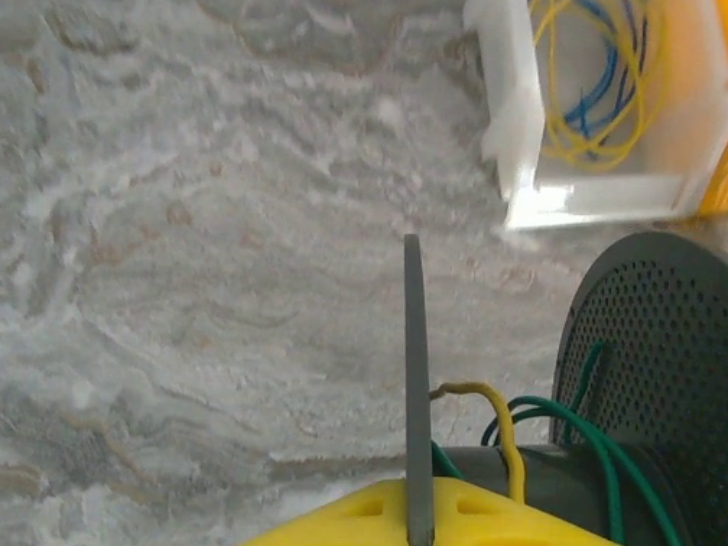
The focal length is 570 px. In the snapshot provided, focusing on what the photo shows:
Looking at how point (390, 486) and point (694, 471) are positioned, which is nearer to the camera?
point (390, 486)

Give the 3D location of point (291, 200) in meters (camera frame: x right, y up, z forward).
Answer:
(-0.042, 0.043, 0.341)

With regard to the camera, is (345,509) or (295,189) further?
(295,189)

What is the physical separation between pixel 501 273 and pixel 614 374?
18.5 cm

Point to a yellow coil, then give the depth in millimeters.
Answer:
(574, 81), 363 millimeters

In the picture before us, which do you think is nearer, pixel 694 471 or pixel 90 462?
pixel 694 471

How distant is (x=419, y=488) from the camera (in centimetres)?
7.3

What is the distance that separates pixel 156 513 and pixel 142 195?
17.4 centimetres

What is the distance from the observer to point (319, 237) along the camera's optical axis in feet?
1.107

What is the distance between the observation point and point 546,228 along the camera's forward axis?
0.351 m

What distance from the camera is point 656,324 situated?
140 millimetres

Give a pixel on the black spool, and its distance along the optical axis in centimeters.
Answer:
(718, 370), 11.7 centimeters

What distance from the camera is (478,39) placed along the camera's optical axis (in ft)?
1.215

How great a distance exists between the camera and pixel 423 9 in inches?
14.79

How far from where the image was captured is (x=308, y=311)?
0.328 m

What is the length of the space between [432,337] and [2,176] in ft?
0.842

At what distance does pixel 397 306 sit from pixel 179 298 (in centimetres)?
12.3

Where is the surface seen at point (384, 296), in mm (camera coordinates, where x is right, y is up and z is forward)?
(13, -14, 333)

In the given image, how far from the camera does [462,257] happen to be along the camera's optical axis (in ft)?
1.123

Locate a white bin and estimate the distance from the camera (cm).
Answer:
(509, 110), 30.0 cm
